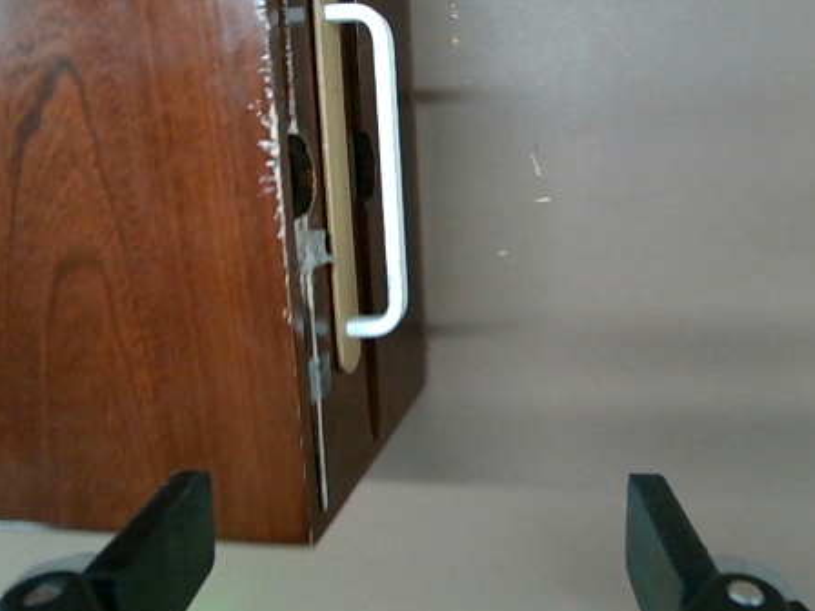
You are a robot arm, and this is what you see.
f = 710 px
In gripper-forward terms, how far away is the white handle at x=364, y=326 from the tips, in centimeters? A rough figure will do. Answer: 19
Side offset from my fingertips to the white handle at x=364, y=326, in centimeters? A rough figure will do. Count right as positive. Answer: -4
